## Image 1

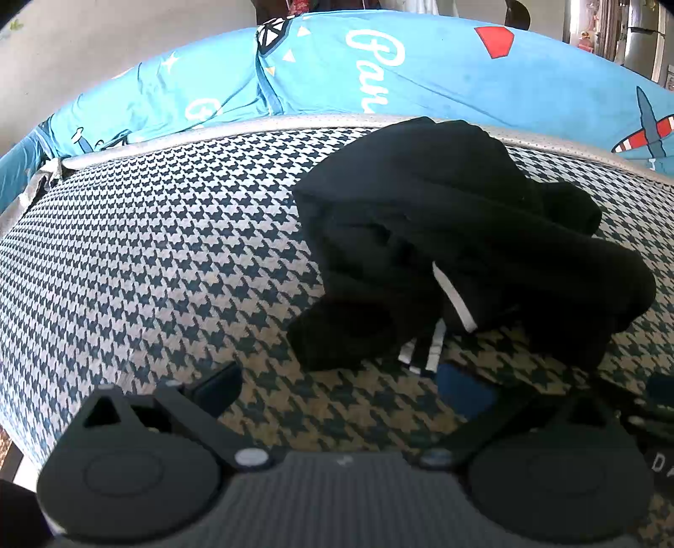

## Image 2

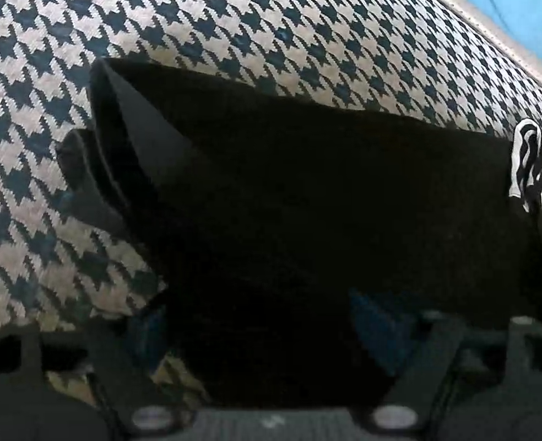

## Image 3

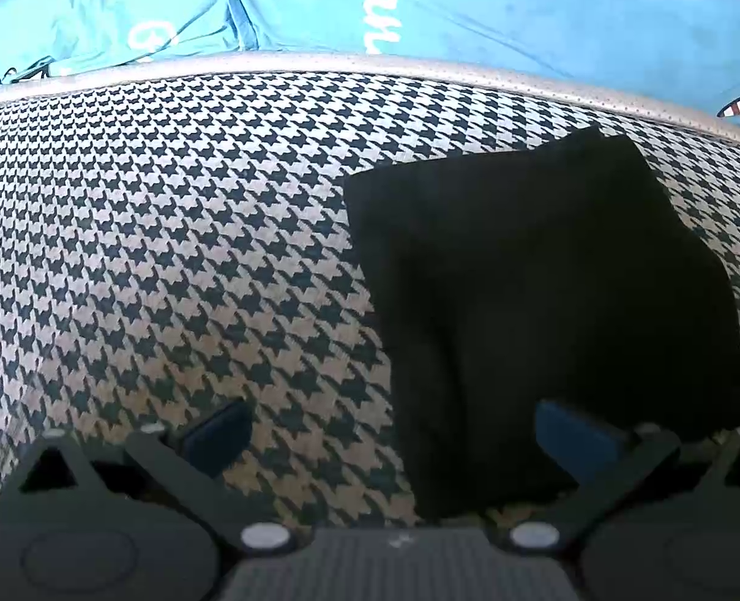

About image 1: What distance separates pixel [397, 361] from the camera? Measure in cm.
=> 18.6 centimetres.
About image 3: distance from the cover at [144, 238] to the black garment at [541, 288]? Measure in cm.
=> 26.3 centimetres.
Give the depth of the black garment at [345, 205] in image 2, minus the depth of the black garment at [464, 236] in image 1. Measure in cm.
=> 5.2 centimetres.
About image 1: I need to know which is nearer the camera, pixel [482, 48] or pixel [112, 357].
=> Pixel [112, 357].
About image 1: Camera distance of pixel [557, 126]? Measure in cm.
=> 33.7 centimetres.
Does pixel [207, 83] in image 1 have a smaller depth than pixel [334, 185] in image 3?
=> No.
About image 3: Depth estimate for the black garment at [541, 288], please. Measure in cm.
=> 22.2 centimetres.
